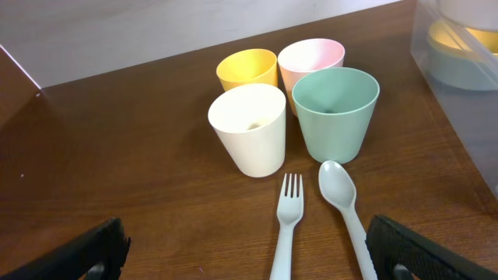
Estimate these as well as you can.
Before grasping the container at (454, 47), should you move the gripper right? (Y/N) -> Y.
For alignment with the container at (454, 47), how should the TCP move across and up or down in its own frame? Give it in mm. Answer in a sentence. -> In the end effector's frame, pointing the fingers straight at the container at (454, 47) calls for a shift of 200 mm right and 46 mm up.
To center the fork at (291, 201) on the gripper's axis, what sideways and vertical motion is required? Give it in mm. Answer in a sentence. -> To line the gripper up with the fork at (291, 201) in its own frame, it should move 42 mm right and 94 mm down.
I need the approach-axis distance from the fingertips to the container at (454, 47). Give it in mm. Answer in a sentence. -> The container at (454, 47) lies ahead of the gripper tips, along the gripper axis, by 190 mm.
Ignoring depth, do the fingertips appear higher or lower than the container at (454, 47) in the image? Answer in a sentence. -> In the image, the fingertips appear lower than the container at (454, 47).
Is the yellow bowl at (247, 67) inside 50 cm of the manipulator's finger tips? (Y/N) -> Y.
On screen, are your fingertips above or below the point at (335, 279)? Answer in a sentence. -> In the picture, the fingertips are above the point at (335, 279).
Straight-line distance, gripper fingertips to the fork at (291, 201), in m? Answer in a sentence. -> The distance from the fingertips to the fork at (291, 201) is 0.166 m.
